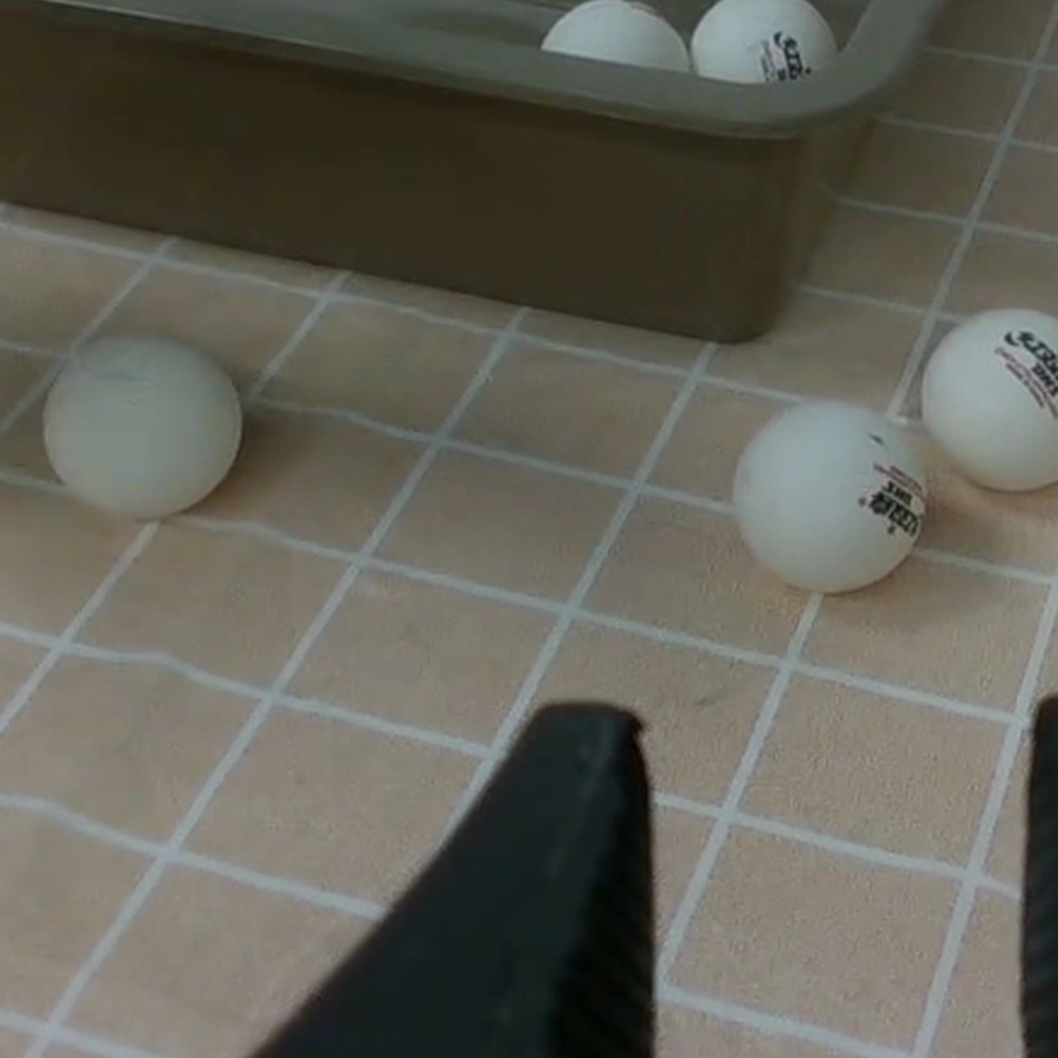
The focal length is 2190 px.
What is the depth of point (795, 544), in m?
0.447
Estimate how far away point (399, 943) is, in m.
0.089
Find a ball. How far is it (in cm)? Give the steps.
Position in the image: (829, 496)
Opposite edges: (763, 565), (899, 428)
Apparent size = √((899 - 763)² + (565 - 428)²) = 193 px
Physical size ≈ 4.0 cm
Depth = focal length × physical size / apparent size = 2190 × 4.0 / 193 = 45.4 cm
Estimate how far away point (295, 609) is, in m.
0.460
